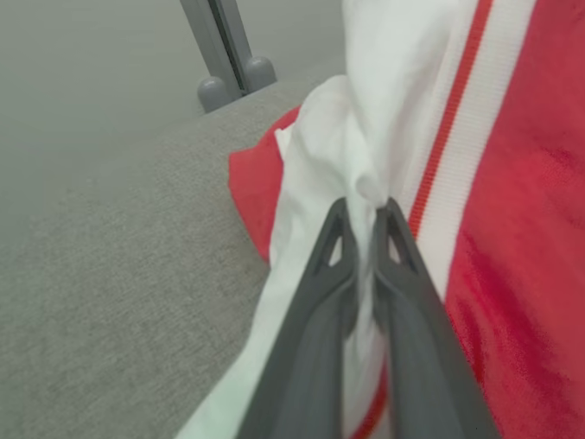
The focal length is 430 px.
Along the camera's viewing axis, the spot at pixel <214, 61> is 524 mm out.
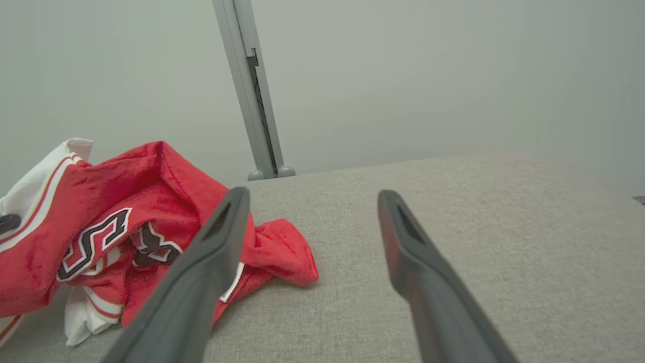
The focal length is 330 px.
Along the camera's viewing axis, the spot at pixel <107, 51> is 602 mm out.
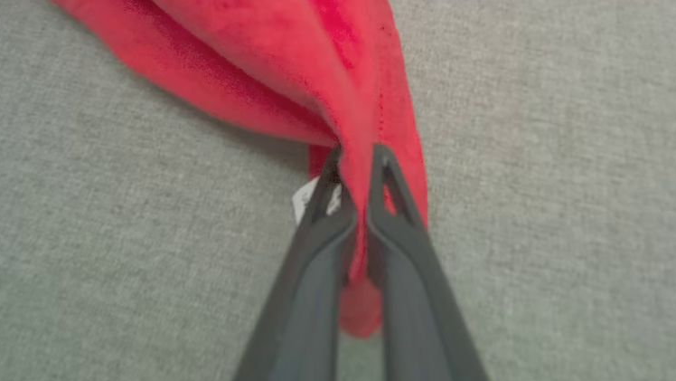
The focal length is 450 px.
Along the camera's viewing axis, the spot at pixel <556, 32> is 150 mm out.
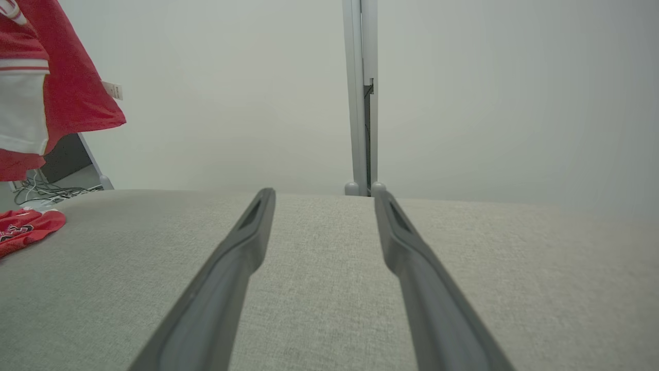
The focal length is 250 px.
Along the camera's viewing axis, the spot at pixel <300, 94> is 594 mm out.
